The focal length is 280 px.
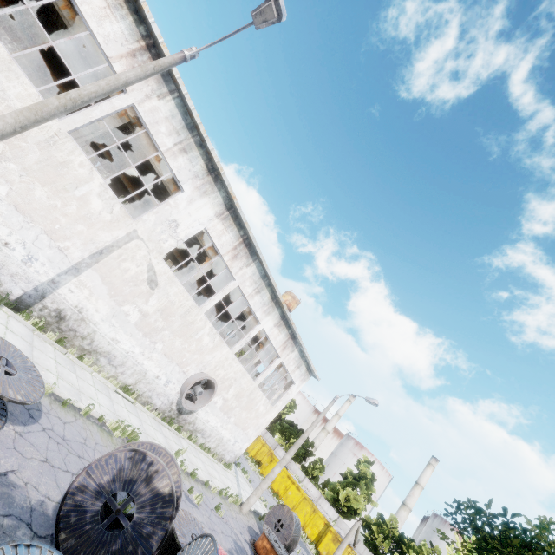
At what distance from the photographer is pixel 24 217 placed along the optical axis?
32.0ft

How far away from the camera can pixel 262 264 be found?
16984 mm

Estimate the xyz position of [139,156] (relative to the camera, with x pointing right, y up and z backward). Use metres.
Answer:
(-11.14, 9.75, -22.36)

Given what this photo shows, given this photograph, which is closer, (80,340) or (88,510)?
(88,510)

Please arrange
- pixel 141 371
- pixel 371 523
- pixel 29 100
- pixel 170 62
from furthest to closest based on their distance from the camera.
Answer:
pixel 371 523
pixel 141 371
pixel 29 100
pixel 170 62

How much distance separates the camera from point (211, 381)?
1744 centimetres

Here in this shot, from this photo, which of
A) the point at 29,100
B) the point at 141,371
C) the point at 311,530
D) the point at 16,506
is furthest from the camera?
the point at 311,530

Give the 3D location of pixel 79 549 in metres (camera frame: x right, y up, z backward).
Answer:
(-3.57, -4.89, -5.00)

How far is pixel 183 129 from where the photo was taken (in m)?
12.1

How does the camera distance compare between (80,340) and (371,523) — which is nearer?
(80,340)

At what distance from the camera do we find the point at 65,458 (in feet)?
22.7

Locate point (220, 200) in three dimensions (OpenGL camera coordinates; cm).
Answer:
(-291, 393, -1420)

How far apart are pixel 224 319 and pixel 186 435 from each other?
58.6 ft

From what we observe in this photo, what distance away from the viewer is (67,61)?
20.2 meters

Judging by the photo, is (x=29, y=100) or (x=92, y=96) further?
(x=29, y=100)

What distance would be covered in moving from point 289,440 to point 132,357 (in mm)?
39025

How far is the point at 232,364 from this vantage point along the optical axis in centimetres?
1831

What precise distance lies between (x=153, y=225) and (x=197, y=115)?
5.12 meters

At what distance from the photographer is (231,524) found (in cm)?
1338

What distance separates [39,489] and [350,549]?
106ft

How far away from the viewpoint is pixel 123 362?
44.7 feet

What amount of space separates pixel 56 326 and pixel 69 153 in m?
6.83

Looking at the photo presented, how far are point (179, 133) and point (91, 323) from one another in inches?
359
